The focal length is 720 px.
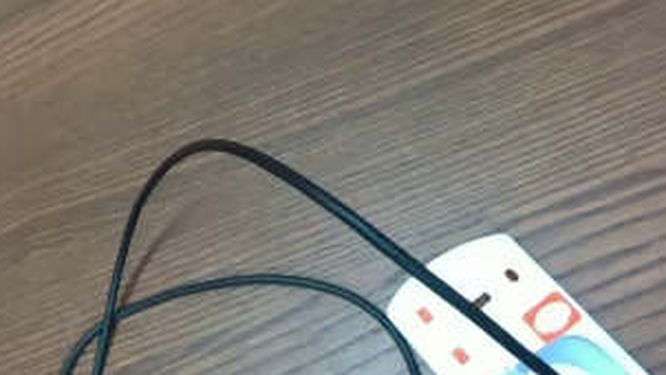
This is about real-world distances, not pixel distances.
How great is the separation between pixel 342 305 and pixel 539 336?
3.65 inches

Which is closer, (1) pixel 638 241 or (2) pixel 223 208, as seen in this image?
(1) pixel 638 241

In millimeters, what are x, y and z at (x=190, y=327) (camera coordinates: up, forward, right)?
(-72, 364, -73)

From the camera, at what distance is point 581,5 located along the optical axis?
0.380 meters

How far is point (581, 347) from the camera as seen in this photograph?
0.279 m

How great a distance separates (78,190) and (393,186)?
18.2 cm

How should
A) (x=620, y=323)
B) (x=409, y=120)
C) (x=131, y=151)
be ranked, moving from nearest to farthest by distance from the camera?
(x=620, y=323), (x=409, y=120), (x=131, y=151)

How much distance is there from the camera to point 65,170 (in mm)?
412

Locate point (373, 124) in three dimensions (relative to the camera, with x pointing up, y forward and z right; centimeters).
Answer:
(3.3, 38.1, 2.1)

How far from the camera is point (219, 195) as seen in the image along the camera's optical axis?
386 millimetres

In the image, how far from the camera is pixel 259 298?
1.189 feet

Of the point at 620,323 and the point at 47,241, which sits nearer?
the point at 620,323

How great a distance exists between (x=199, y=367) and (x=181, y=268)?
0.174 ft

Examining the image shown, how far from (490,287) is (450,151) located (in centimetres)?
8.1

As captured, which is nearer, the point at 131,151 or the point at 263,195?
the point at 263,195

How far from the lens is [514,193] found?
354mm

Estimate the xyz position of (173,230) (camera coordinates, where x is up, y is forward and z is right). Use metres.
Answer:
(-0.023, 0.384, -0.087)

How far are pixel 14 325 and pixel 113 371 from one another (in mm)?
69

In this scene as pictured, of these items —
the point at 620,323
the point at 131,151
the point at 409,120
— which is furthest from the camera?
the point at 131,151

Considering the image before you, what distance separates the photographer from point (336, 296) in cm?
35.4

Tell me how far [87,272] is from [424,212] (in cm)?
18.6

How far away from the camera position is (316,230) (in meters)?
0.368

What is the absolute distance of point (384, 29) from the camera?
15.71 inches
